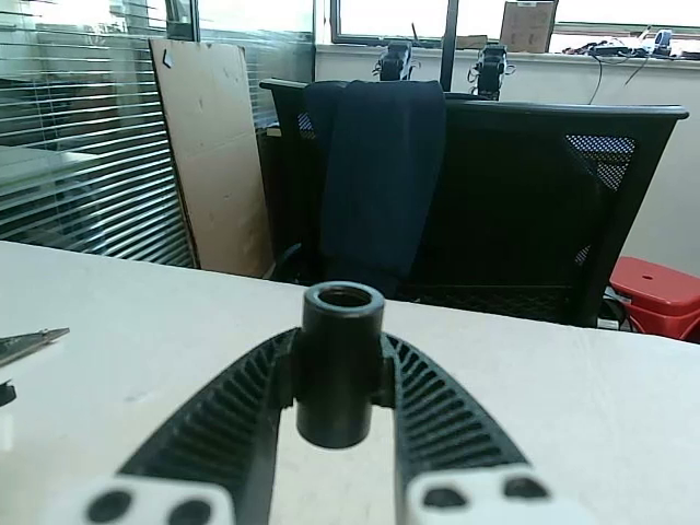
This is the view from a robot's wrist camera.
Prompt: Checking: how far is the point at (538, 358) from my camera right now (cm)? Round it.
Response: The point at (538, 358) sits about 39 centimeters away.

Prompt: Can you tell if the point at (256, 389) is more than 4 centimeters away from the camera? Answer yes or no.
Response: yes

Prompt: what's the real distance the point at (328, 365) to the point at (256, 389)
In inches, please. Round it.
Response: Estimated: 1 inch.

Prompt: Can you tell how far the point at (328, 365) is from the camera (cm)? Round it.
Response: Around 12 centimeters.

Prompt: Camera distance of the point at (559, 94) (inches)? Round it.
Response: Somewhere near 89 inches.

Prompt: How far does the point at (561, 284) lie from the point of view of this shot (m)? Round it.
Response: Around 0.80 meters.

